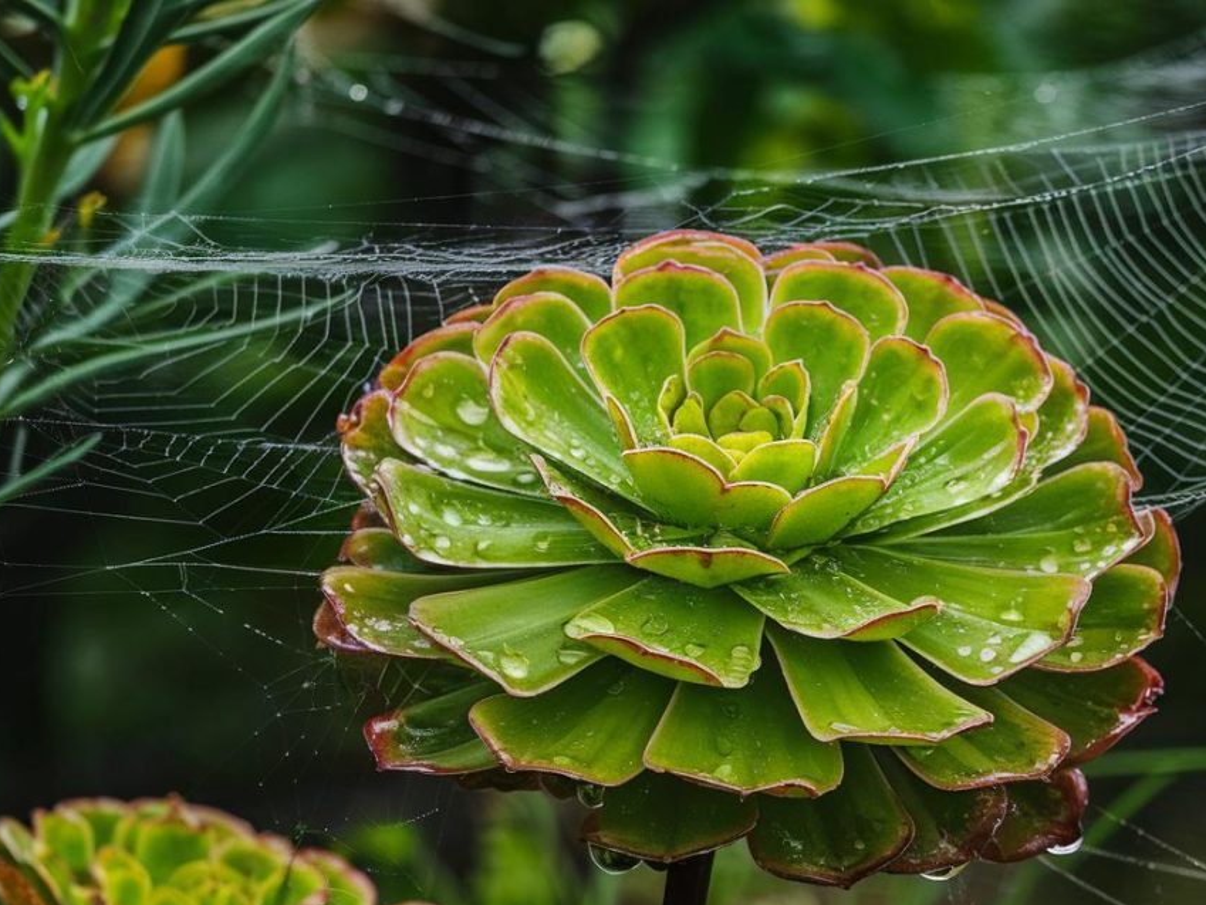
(1) What's the distance to the small succulent rosette @ (752, 560) from the camera position?
1. 0.23 m
2. 0.88 m
3. 0.45 m
4. 0.12 m
Solution: 3.
(2) Determine whether the small succulent rosette @ (752, 560) is narrower than 0.3 m.
1. Yes
2. No
Solution: 1.
